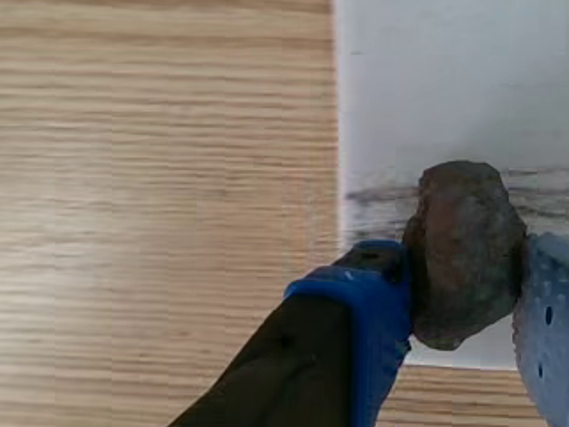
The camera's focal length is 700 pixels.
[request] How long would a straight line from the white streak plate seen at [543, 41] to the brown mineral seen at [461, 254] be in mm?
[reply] 39mm.
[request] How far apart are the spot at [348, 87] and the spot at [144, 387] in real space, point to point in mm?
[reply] 82mm.
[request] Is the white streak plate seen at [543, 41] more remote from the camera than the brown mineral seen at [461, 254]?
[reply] No.
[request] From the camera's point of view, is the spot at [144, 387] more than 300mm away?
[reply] No.
